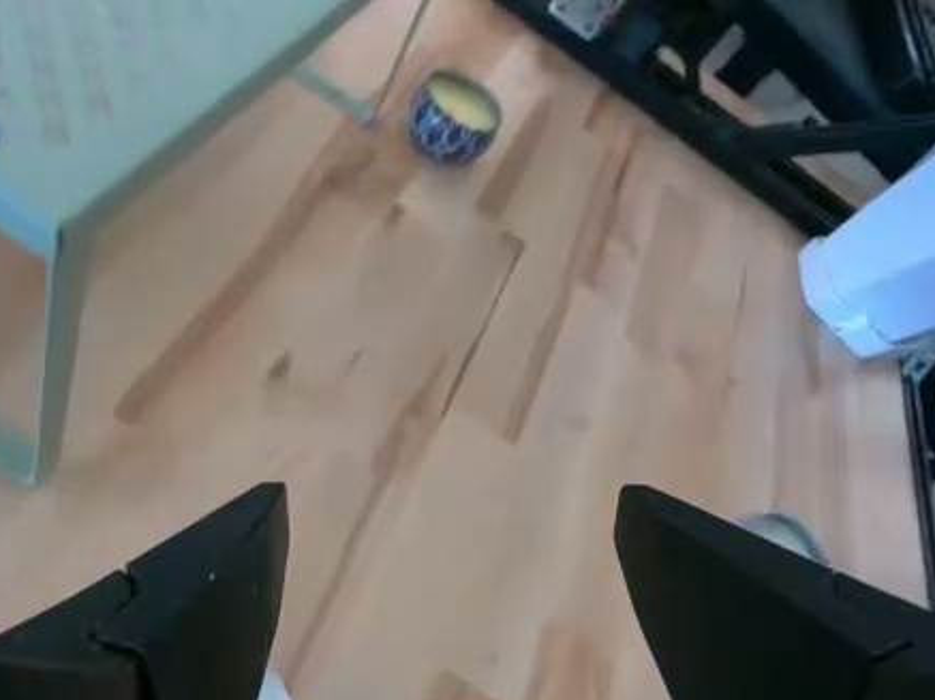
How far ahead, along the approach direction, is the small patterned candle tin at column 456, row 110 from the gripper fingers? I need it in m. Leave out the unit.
0.394
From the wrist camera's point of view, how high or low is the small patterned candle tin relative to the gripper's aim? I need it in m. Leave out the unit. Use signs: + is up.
0.074
